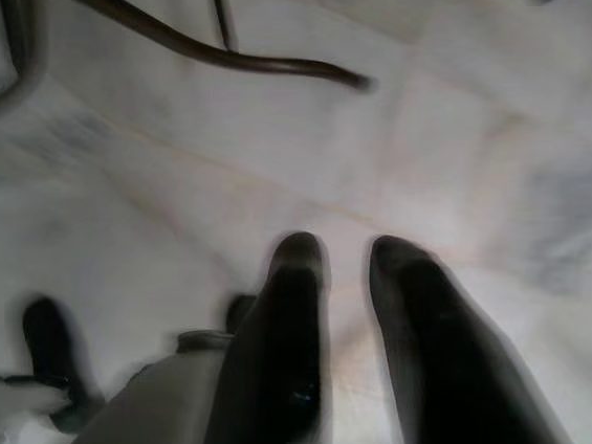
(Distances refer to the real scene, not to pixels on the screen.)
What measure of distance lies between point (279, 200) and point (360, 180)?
0.127m

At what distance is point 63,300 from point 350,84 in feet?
1.744

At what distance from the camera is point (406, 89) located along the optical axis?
64.3 centimetres

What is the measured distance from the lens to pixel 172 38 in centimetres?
40.4

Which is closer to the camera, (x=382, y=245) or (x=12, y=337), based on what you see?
(x=382, y=245)

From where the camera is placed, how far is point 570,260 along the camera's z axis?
0.645 meters

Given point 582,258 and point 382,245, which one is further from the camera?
point 582,258

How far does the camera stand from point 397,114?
634 millimetres

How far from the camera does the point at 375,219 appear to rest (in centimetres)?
63.7

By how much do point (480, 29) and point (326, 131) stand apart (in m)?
0.376

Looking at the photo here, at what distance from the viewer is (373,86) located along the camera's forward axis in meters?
0.635

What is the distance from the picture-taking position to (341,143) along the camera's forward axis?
626 mm

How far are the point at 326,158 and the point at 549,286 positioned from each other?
15.59 inches

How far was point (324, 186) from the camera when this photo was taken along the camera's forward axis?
635 millimetres

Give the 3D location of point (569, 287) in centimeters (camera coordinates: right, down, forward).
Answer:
(42.3, 10.1, 64.0)

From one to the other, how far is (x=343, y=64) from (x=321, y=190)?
0.632 ft

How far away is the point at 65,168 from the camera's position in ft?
2.047

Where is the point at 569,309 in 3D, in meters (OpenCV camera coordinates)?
(0.421, 0.135, 0.636)

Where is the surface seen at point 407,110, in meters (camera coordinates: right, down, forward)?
(0.169, -0.170, 0.638)

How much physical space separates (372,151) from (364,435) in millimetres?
417
